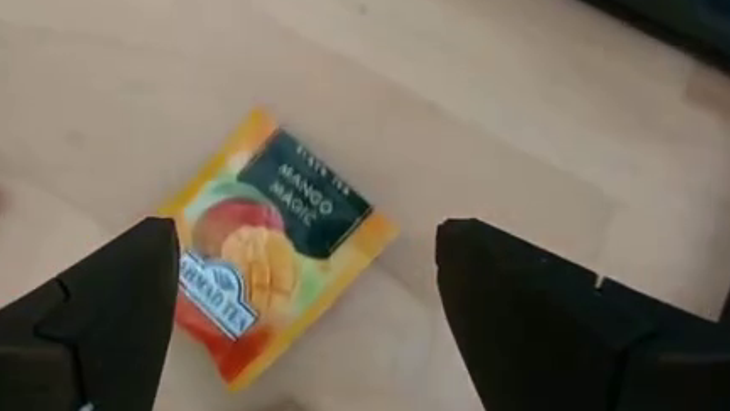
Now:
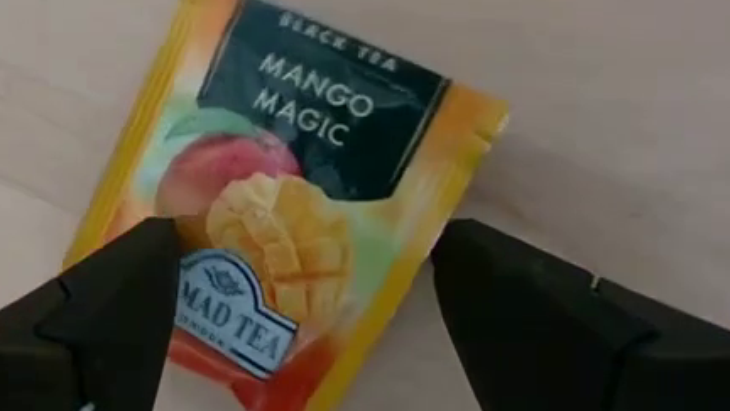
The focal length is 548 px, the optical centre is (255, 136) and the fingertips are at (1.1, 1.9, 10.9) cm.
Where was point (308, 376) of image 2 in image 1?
[253, 349]
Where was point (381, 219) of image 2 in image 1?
[318, 269]
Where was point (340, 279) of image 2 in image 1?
[288, 296]
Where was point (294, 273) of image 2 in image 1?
[265, 284]
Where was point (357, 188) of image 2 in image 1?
[310, 249]
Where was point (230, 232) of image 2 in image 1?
[236, 253]
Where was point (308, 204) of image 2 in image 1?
[283, 250]
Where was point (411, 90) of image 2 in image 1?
[352, 207]
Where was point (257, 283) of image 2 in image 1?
[243, 285]
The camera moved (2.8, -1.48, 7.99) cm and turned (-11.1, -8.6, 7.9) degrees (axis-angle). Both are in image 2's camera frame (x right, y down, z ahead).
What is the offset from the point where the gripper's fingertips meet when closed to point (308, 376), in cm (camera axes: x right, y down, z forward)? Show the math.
Match in image 1: (253, 349)
Lens distortion: small
Corrected for the turn = (253, 349) rotated by (11.1, 8.6, -7.9) degrees = (355, 229)
Parallax in y = 229 − 376 = -147 px
Pixels from centre = 229 − 136 = 93 px
Depth = (focal length × move down − pixels from centre × move ahead) ÷ parallax = (548 × (-1.48) − 93 × 7.99) ÷ (-147) = (-811.04 − 743.07) ÷ (-147) = -1554.11 ÷ (-147) = 10.6 cm
Right of the camera = (x − centre x) × depth ÷ focal length = (308 − 255) × 10.6 ÷ 548 = 1.0 cm
Down from the camera = (y − centre y) × depth ÷ focal length = (376 − 136) × 10.6 ÷ 548 = 4.6 cm
From the fingertips = (right, down, depth) − fingertips = (1.0, 4.6, 10.6) − (1.1, 1.9, 10.9) = (-0.1, 2.7, -0.3) cm
Between the fingers? no
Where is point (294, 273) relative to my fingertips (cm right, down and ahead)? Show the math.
Match in image 1: (265, 284)
Lens distortion: small
Corrected for the turn = (265, 284) rotated by (11.1, 8.6, -7.9) degrees = (359, 168)
Parallax in y = 168 − 273 = -105 px
Pixels from centre = 168 − 136 = 32 px
Depth = (focal length × move down − pixels from centre × move ahead) ÷ parallax = (548 × (-1.48) − 32 × 7.99) ÷ (-105) = (-811.04 − 255.68) ÷ (-105) = -1066.72 ÷ (-105) = 10.2 cm
Right of the camera = (x − centre x) × depth ÷ focal length = (294 − 255) × 10.2 ÷ 548 = 0.7 cm
Down from the camera = (y − centre y) × depth ÷ focal length = (273 − 136) × 10.2 ÷ 548 = 2.5 cm
From the fingertips = (right, down, depth) − fingertips = (0.7, 2.5, 10.2) − (1.1, 1.9, 10.9) = (-0.4, 0.6, -0.7) cm
Between the fingers? yes
